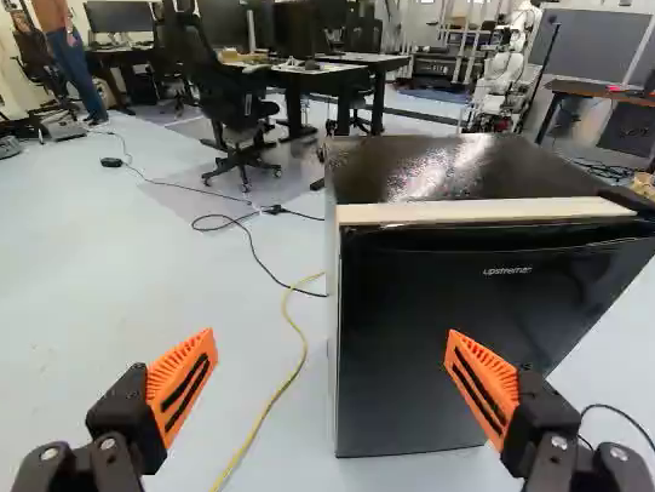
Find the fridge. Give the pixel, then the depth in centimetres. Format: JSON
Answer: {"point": [404, 325], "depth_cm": 45}
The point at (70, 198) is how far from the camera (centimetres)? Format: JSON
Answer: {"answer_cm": 232}
